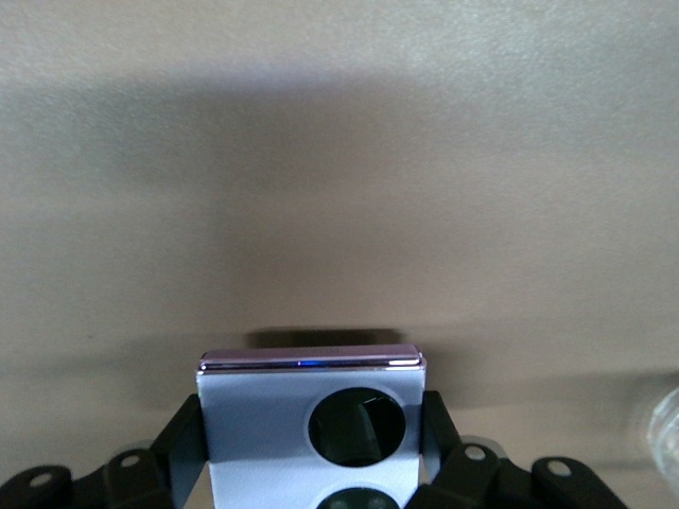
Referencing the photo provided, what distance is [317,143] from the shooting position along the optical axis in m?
0.123

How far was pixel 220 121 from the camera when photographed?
0.397 ft

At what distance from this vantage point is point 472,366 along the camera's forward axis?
0.151 metres

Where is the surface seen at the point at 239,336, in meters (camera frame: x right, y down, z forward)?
(-0.037, 0.029, 0.149)

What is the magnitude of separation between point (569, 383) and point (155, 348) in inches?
6.12

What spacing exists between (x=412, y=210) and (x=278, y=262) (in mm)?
47

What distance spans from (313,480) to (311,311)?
57mm

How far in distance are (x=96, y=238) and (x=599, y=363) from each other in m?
0.183

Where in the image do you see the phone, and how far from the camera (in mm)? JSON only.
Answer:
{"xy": [256, 424], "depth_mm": 132}

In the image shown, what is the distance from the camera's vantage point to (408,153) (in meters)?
0.124

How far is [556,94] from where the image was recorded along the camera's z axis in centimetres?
11.6

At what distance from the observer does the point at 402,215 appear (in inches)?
5.15

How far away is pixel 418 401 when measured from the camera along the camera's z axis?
0.428ft

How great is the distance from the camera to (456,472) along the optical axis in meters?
0.101

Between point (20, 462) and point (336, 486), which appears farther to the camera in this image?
point (20, 462)

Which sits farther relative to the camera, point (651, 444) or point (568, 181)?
point (651, 444)

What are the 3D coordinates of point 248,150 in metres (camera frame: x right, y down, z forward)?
(-0.028, -0.032, 0.124)

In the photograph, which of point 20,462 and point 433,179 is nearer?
point 433,179
